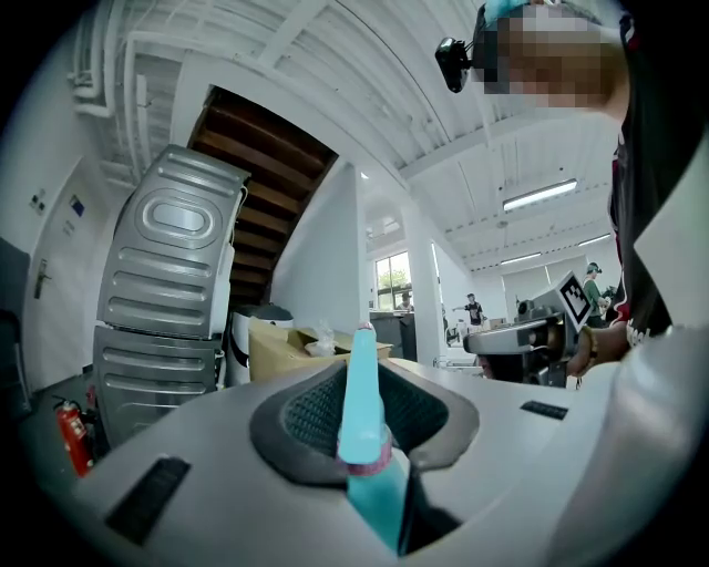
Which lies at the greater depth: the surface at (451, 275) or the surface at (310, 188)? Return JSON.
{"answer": "surface at (451, 275)"}
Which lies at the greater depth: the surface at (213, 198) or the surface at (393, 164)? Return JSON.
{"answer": "surface at (393, 164)"}
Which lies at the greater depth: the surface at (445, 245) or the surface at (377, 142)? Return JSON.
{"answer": "surface at (445, 245)"}
